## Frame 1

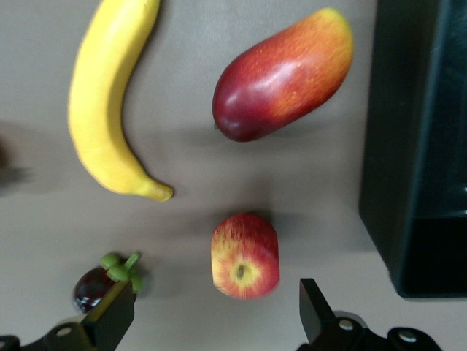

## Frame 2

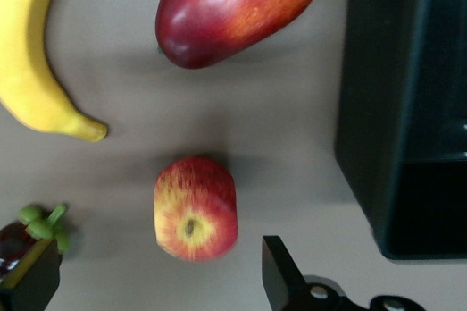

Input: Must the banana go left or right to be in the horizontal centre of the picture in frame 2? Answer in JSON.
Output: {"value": "right"}
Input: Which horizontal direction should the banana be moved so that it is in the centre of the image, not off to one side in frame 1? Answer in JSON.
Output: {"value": "right"}
